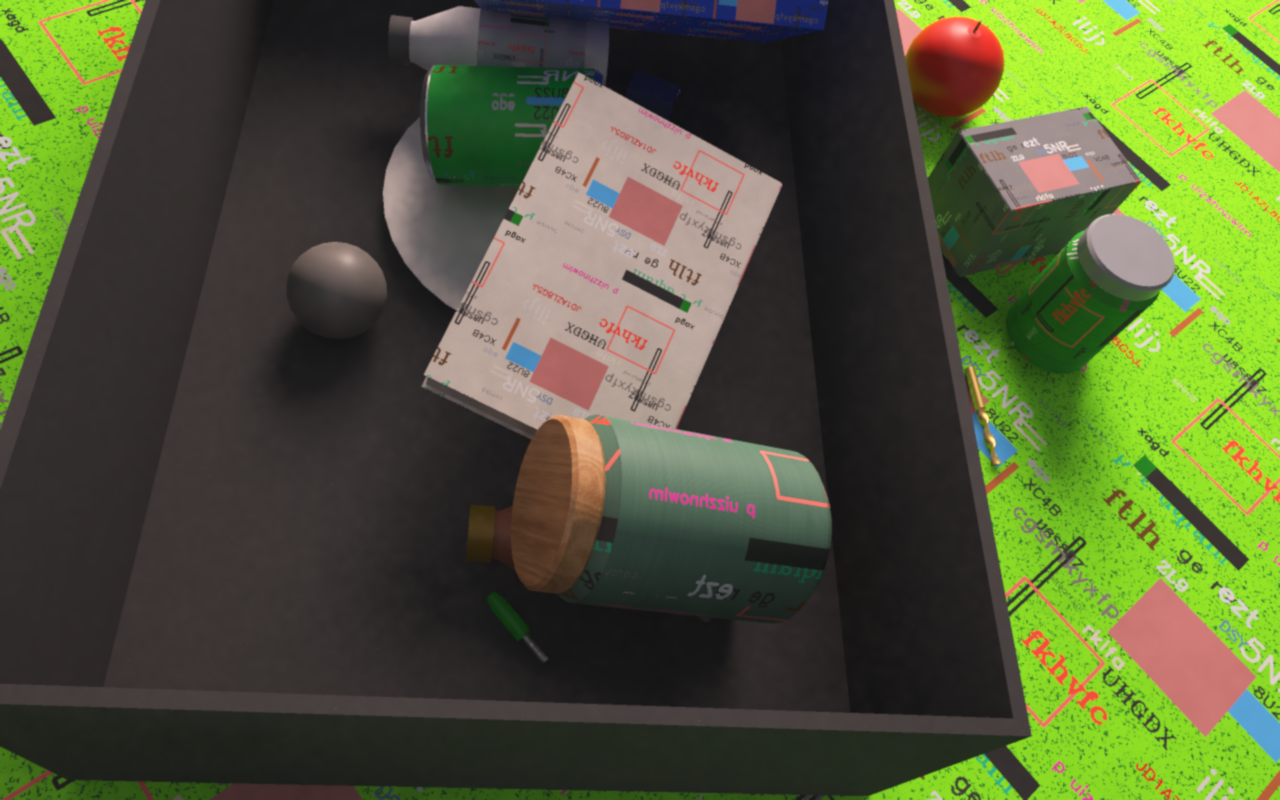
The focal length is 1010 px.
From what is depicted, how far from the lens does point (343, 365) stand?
0.60 m

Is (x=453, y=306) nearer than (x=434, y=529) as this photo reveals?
No

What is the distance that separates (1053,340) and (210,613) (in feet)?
1.78

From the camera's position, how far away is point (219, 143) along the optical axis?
2.042ft

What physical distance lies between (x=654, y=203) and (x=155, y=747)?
348mm

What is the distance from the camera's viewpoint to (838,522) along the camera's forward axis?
600 mm

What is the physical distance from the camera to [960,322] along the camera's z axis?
71.2cm

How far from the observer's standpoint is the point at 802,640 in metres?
0.57

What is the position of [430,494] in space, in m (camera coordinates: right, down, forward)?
(-0.119, 0.054, 0.575)

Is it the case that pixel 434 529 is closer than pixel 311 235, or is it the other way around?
pixel 434 529

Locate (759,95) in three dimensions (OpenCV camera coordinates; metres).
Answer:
(0.092, -0.235, 0.780)

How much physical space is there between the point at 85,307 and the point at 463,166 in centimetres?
25.4

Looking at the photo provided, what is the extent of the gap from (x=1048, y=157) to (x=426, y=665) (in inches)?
20.76

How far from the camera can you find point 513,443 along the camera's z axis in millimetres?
600

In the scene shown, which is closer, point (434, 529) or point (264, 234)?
point (434, 529)

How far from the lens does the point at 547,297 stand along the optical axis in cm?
52.2

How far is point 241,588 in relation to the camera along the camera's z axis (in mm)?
531

